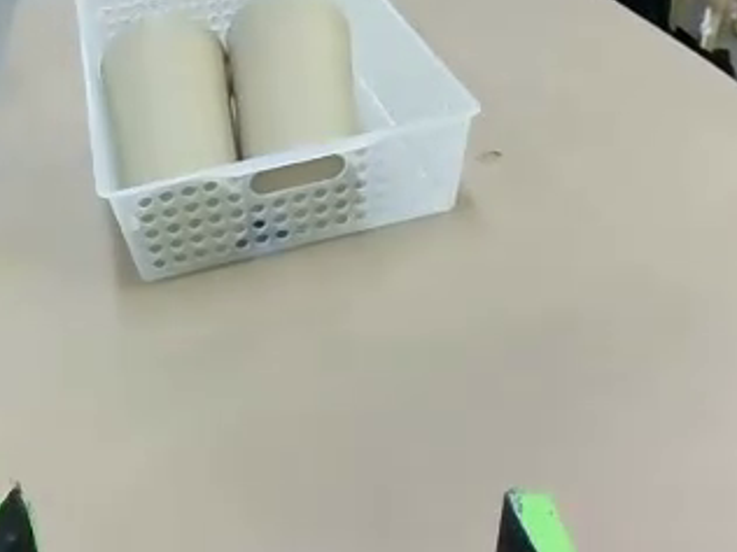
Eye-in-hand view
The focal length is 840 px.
Quick sanity check: pixel <348, 257> more than 20 centimetres out from the camera?
=> Yep.
Pixel <595, 471> vs pixel <682, 17>: is the first one farther from the camera?
=> Nope.
Along the viewing direction, how far away is pixel <677, 487>, in cm?
=> About 33.9 centimetres.
